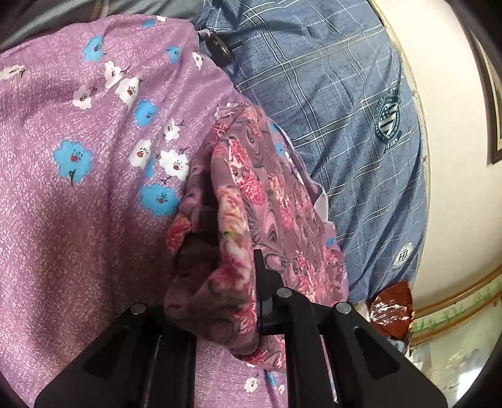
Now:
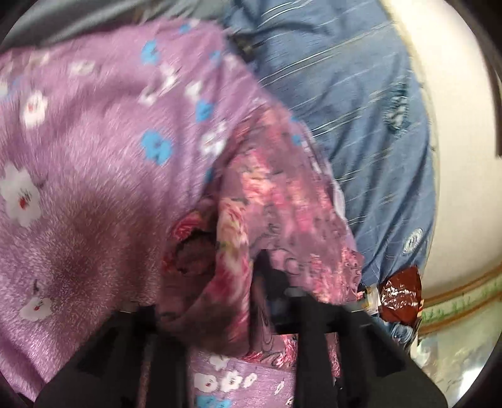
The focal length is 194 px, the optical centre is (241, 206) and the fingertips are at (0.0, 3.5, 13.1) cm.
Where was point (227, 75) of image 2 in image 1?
[192, 73]
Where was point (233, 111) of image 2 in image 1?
[196, 115]
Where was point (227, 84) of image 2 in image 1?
[189, 83]
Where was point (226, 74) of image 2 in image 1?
[188, 73]
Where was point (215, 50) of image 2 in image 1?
[177, 45]
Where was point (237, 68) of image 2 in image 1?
[208, 69]
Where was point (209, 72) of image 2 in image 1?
[166, 70]
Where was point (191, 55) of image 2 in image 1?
[148, 51]
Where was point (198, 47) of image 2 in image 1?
[158, 43]
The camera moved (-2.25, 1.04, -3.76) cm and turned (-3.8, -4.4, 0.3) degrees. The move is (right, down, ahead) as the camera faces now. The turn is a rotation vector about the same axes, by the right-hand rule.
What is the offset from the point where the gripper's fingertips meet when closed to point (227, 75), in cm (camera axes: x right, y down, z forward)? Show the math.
Match in image 1: (192, 73)
Lens distortion: too large to triangulate
Depth by eye ≈ 17.9 cm
Right of the camera ≈ -1.5 cm
Down from the camera ≈ -14.5 cm
Offset = (right, down, depth) − fingertips = (-1.5, -14.5, 17.9) − (0.0, 3.5, 13.1) = (-1.5, -18.0, 4.8) cm
Between the fingers? no
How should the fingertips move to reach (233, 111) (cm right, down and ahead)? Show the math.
Match in image 1: (196, 115)
Lens distortion: too large to triangulate
Depth by eye ≈ 19.0 cm
Right of the camera ≈ -0.8 cm
Down from the camera ≈ -10.1 cm
Offset = (right, down, depth) − fingertips = (-0.8, -10.1, 19.0) − (0.0, 3.5, 13.1) = (-0.8, -13.6, 5.9) cm
Between the fingers? no
